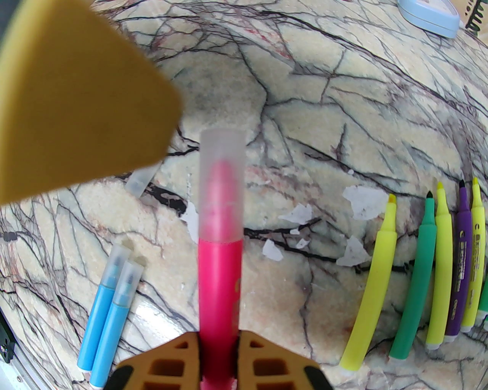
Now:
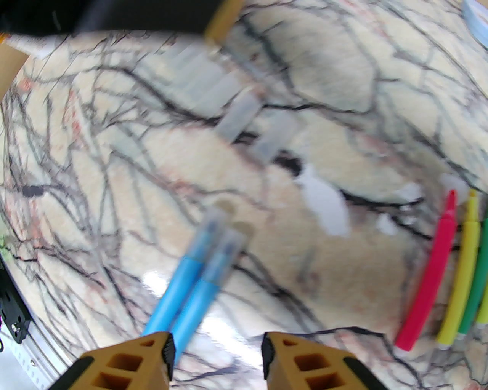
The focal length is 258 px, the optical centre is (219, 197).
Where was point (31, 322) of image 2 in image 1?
[15, 344]
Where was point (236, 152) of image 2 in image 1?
[136, 199]
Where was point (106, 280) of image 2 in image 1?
[59, 305]
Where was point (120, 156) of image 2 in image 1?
[63, 207]
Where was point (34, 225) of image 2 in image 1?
[13, 264]
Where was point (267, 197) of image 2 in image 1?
[159, 234]
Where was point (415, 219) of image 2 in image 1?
[307, 242]
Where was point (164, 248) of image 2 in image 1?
[92, 279]
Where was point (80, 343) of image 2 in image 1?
[48, 358]
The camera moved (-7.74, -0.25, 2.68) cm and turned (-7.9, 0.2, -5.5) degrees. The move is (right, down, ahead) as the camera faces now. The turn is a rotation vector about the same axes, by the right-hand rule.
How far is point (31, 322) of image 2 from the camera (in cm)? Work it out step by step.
Same point in image 1: (15, 344)
Lens distortion: too large to triangulate
Depth by eye ≈ 20.2 cm
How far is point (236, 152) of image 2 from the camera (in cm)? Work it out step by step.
Same point in image 1: (136, 199)
Lens distortion: small
With the camera's turn undone = (136, 199) rotated by (7.9, -0.2, 5.5) degrees = (136, 155)
Disparity in x = 136 - 236 = -100 px
Pixels from centre = 136 - 219 = -83 px
Depth = (focal length × move right - pixels from centre × move ahead) / disparity = (258 × (-7.74) - (-83) × 2.68) / (-100) = (-1996.92 - (-222.44)) / (-100) = -1774.48 / (-100) = 17.7 cm
